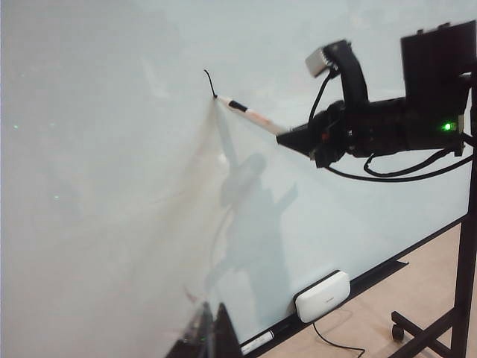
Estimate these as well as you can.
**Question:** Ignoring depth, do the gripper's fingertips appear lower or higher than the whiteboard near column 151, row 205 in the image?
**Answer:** lower

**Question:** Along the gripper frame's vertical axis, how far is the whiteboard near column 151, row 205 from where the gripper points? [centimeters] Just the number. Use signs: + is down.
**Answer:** 19.2

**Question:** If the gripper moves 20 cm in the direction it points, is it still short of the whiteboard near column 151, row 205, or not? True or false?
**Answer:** true

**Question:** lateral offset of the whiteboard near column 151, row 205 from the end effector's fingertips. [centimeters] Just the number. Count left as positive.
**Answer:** 13.0

